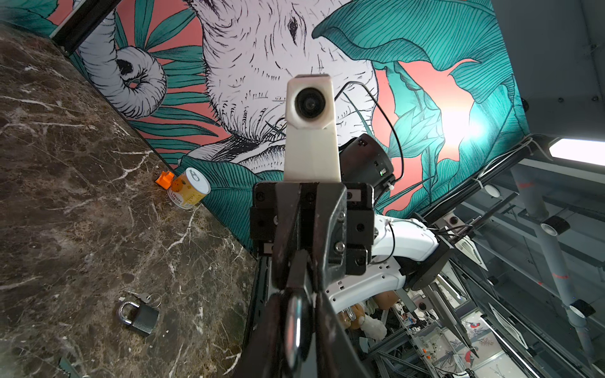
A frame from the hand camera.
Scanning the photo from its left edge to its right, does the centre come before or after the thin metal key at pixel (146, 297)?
after
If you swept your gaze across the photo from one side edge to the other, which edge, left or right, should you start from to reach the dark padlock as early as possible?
left
